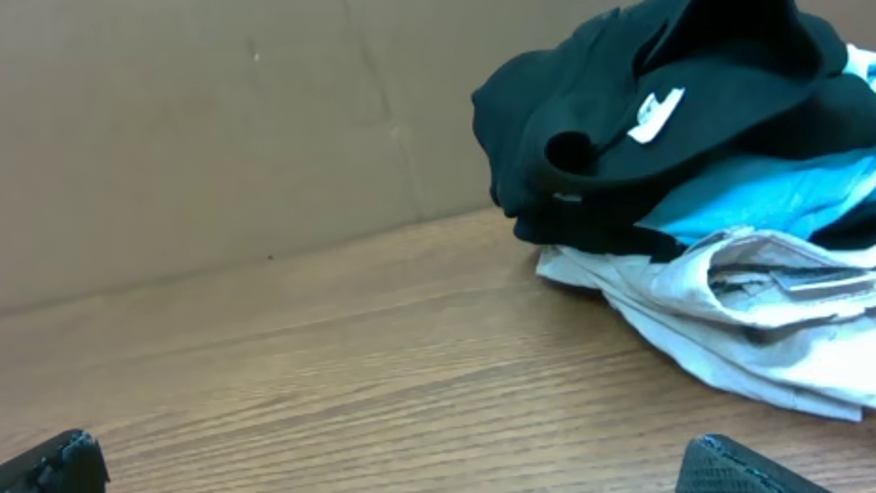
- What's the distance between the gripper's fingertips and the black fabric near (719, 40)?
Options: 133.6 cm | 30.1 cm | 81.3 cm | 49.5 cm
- 30.1 cm
